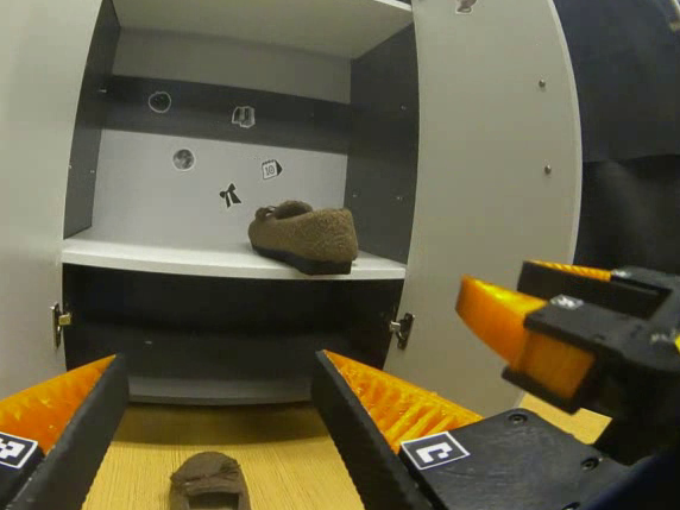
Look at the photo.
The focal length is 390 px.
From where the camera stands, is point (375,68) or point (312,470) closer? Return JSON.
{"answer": "point (312,470)"}
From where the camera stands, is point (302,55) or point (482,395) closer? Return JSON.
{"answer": "point (482,395)"}
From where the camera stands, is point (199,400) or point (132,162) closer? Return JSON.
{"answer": "point (199,400)"}
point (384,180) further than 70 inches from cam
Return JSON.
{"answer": false}
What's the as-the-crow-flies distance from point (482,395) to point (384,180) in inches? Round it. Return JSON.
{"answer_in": 18}
